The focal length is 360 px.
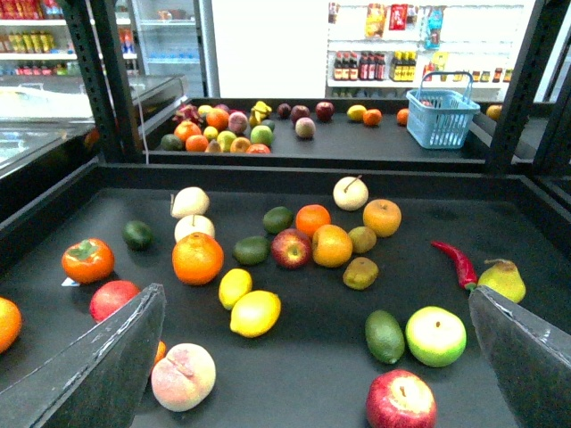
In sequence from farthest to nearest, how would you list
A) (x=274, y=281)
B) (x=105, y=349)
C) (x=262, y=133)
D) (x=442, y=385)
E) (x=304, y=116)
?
1. (x=304, y=116)
2. (x=262, y=133)
3. (x=274, y=281)
4. (x=442, y=385)
5. (x=105, y=349)

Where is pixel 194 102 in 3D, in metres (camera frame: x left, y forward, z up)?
(0.526, 2.034, 0.668)

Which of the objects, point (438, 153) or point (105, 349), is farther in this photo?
point (438, 153)

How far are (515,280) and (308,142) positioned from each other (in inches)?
44.36

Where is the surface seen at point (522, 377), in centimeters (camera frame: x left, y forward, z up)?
(-5.4, 8.1, -3.7)

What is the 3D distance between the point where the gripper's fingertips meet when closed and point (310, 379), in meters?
0.464

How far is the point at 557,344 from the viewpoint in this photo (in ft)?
0.239

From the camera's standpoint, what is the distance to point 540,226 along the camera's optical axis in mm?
876

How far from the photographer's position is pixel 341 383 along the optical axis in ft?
1.659

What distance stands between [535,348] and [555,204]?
97.9 centimetres

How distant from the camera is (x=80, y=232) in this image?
83.8cm

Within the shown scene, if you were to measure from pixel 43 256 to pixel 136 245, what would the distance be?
0.206m

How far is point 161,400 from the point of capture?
44.7 centimetres

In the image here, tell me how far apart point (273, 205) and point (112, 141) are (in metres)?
0.502

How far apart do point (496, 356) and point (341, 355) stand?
1.609ft

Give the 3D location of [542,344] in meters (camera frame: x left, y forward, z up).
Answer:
(-0.054, 0.075, -0.027)

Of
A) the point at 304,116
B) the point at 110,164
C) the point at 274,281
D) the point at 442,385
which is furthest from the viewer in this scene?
the point at 304,116

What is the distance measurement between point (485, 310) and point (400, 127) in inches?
73.47

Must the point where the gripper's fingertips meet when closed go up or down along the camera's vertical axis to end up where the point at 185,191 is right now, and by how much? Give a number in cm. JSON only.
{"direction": "up", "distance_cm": 8.8}

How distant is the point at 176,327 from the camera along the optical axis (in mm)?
595

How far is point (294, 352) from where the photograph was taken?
1.814 feet

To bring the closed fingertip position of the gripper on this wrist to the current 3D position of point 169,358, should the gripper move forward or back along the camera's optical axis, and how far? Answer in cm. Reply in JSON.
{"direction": "forward", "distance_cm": 36.4}

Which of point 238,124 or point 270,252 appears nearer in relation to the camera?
point 270,252

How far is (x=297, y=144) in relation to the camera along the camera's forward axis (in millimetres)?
1582

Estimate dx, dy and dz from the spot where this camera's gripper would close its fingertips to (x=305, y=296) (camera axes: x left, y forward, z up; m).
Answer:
(-0.029, 0.556, -0.122)

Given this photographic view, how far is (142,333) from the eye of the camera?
8.6 centimetres
